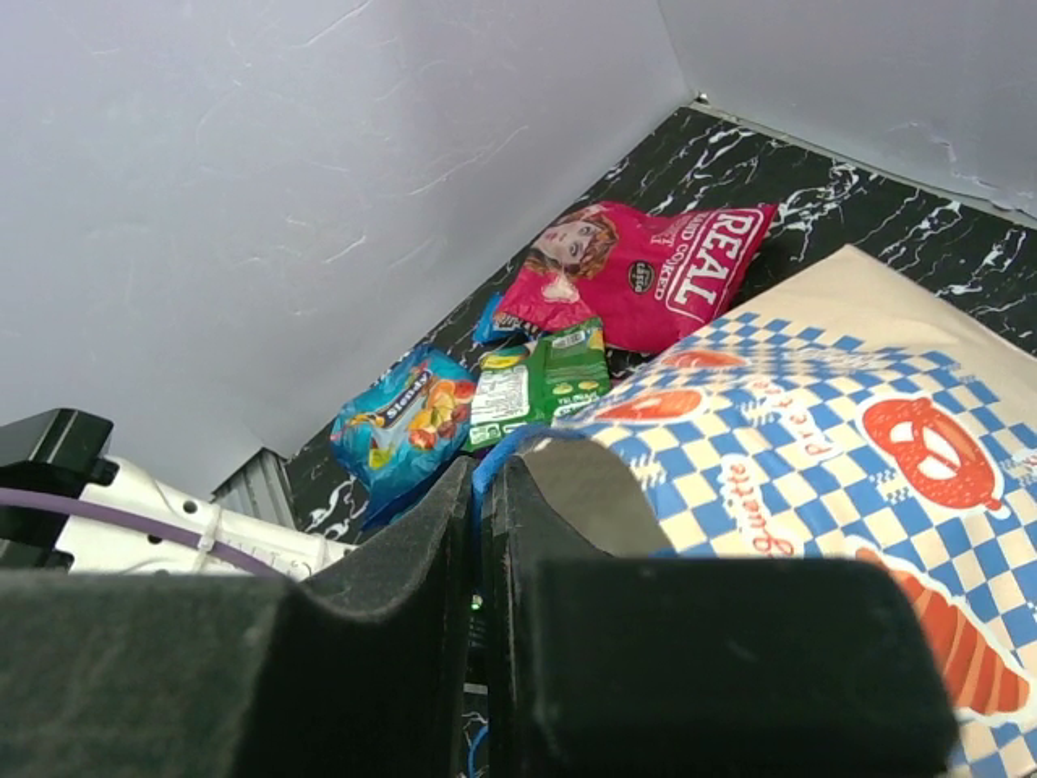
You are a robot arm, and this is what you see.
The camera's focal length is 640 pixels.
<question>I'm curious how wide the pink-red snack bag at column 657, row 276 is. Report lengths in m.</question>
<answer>~0.228 meters</answer>
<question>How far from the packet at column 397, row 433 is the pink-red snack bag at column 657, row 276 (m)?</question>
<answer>~0.305 meters</answer>
